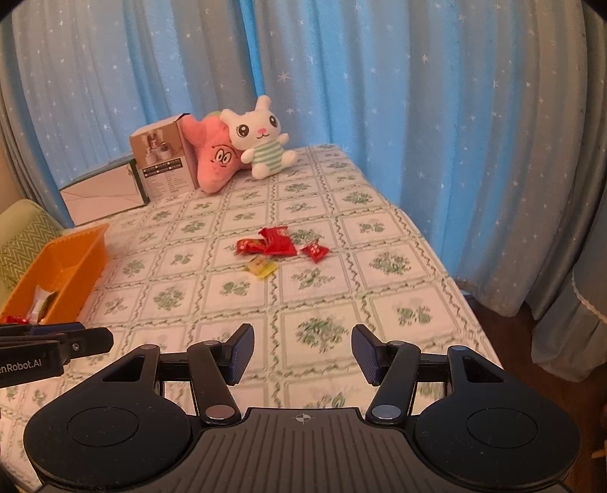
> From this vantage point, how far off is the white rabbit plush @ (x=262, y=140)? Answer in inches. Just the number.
22.7
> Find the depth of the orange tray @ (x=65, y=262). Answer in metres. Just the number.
0.463
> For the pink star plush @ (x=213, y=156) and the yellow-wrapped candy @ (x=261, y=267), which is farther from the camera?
pink star plush
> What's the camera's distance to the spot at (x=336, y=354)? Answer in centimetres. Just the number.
26.9
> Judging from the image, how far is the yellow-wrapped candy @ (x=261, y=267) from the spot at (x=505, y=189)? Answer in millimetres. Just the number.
943
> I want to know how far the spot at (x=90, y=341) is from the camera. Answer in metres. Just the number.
0.152
